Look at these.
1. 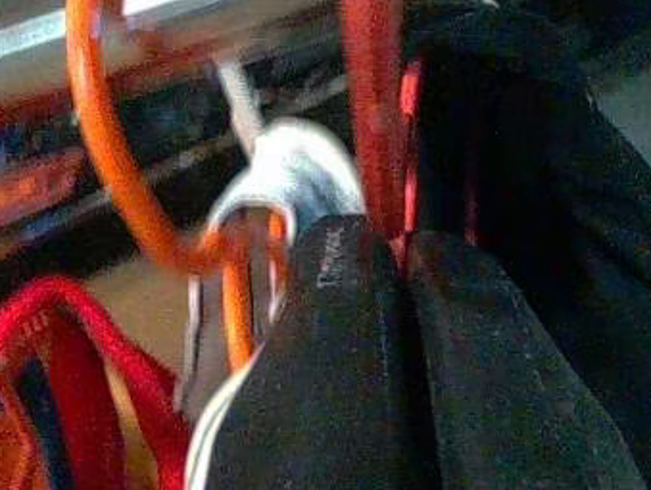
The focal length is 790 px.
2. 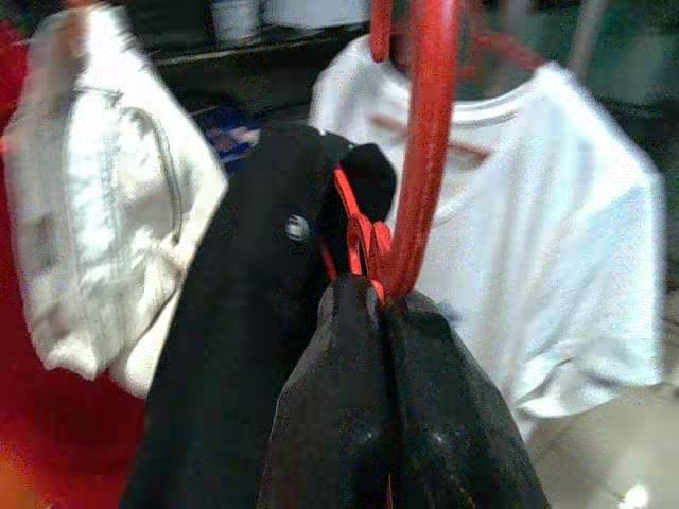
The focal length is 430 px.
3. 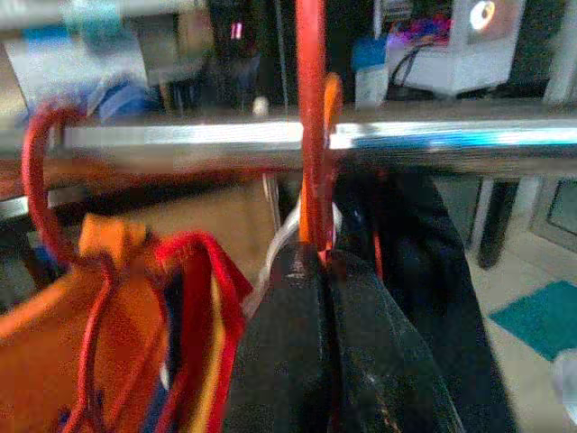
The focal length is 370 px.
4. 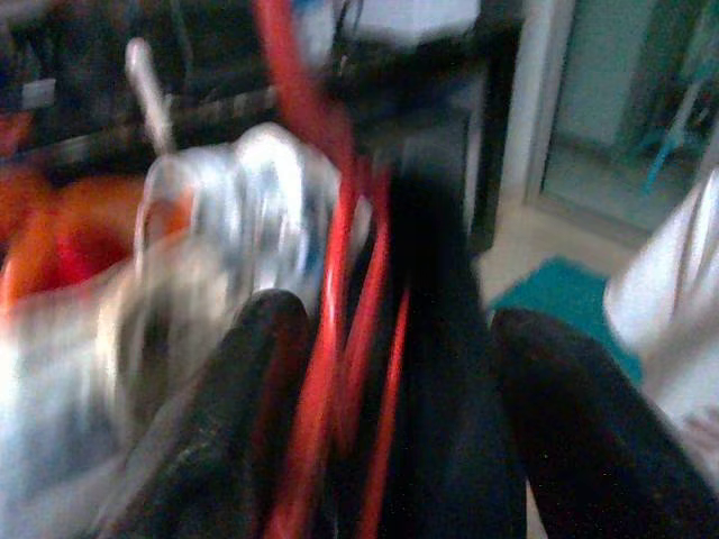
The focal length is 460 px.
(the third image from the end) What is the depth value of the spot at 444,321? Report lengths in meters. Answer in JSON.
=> {"result_m": 0.076}
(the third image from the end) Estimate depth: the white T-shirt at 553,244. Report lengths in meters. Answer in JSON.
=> {"result_m": 0.326}
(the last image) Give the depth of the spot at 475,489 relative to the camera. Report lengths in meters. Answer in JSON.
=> {"result_m": 0.080}
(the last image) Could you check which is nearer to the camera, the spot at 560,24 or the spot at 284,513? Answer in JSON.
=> {"result": "spot at 284,513"}
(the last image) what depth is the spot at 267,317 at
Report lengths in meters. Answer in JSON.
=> {"result_m": 0.083}
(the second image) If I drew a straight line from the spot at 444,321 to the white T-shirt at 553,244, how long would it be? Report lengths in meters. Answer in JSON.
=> {"result_m": 0.289}
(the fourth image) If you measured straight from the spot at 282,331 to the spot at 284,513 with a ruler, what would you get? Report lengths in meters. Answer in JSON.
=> {"result_m": 0.029}
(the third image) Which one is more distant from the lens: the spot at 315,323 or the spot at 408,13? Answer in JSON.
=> {"result": "spot at 408,13"}
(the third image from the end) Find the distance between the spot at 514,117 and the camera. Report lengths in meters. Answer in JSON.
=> {"result_m": 0.333}
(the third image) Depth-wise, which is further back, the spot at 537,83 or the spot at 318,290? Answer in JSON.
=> {"result": "spot at 537,83"}
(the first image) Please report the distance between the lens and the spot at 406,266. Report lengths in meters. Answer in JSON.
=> {"result_m": 0.086}
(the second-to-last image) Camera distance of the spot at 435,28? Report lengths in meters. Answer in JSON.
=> {"result_m": 0.920}
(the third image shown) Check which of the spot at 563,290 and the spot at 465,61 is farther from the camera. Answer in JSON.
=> {"result": "spot at 563,290"}
